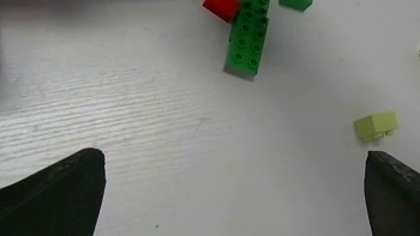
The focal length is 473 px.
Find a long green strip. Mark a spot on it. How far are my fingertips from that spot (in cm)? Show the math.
Where the fingertips would meet: pixel (231, 160), depth ≈ 14.9 cm
Long green strip: pixel (248, 30), depth ≈ 46.5 cm
Forward = object depth - fingertip depth = 46.5 - 14.9 = 31.6 cm
Right of the fingertips ≈ 0.5 cm
Down from the fingertips ≈ -9.3 cm
Distance = √(forward² + right² + down²) = √(31.6² + 0.5² + (-9.3)²) = 32.9 cm
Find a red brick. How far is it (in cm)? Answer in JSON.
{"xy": [221, 5], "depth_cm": 47.0}
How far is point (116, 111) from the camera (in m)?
0.41
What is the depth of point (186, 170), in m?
0.42
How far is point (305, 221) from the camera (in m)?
0.46
